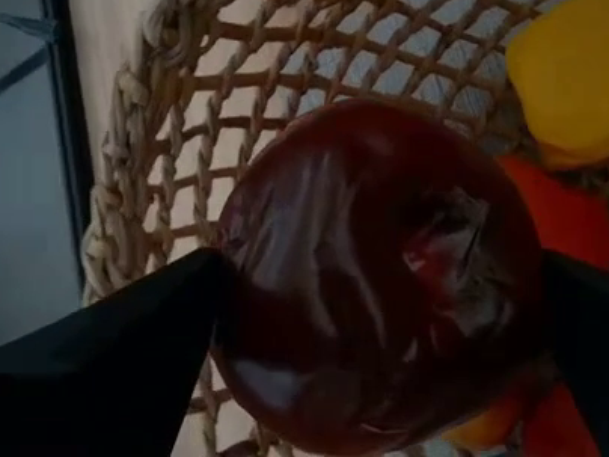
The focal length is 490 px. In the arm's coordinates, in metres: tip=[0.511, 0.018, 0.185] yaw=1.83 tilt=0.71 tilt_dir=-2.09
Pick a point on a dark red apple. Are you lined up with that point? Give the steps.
Dark red apple: at (374, 276)
Where the gripper would land if it went straight down: (385, 275)
Gap right in the image: about 0.009 m, after correcting for the viewing angle (in raw pixels, the point is left of the landing spot)
Gap up in the image: about 0.001 m
Image right, in the arm's axes = (cos(yaw), sin(yaw)) = (cos(1.83), sin(1.83)) = (-0.256, 0.967)
Image up, in the arm's axes = (-sin(yaw), cos(yaw)) = (-0.967, -0.256)
Move = gap right * image right + gap up * image up = 0.009 * (-0.256, 0.967) + 0.001 * (-0.967, -0.256) = (-0.003, 0.008) m
Goal = tip + move = (0.511, 0.018) + (-0.003, 0.008) = (0.508, 0.026) m
Distance to move = sqrt((-0.003)^2 + 0.008^2) = 0.009 m
Lined up (within 0.02 m)? 0.009 < 0.02, so yes
